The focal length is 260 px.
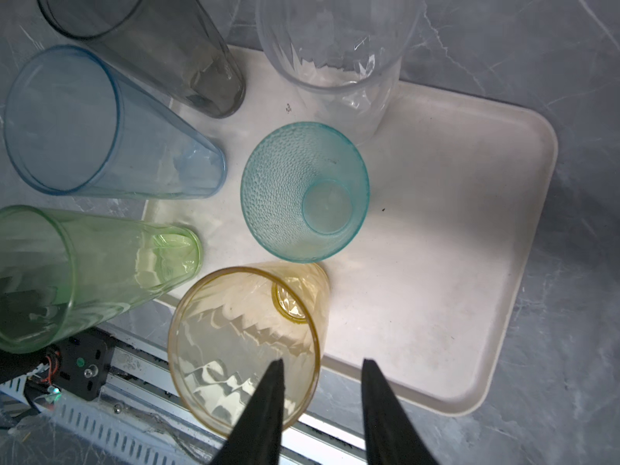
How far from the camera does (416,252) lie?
0.251 meters

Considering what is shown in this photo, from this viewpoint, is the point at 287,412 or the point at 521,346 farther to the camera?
the point at 521,346

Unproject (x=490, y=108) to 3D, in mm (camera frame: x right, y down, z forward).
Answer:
(168, -108, 232)

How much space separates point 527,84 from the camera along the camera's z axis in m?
0.232

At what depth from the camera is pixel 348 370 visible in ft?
0.863

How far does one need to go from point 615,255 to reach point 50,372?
0.593 m

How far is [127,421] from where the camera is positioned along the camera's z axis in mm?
312

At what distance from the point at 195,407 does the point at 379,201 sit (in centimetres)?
20.9

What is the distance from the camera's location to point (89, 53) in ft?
0.491

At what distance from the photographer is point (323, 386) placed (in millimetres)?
274

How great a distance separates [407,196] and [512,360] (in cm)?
17.2

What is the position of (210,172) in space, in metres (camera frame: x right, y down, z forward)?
(-0.096, -0.056, 0.258)

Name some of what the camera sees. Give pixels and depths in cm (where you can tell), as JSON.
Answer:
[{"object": "translucent amber tapered tumbler", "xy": [244, 349]}, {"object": "flat pale pink tray", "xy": [455, 241], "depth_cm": 24.4}]

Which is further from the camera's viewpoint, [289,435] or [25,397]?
[25,397]

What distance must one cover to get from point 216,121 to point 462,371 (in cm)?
34.7

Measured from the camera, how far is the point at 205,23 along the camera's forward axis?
19.5 cm

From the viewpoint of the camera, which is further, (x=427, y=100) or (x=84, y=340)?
(x=84, y=340)

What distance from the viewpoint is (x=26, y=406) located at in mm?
337
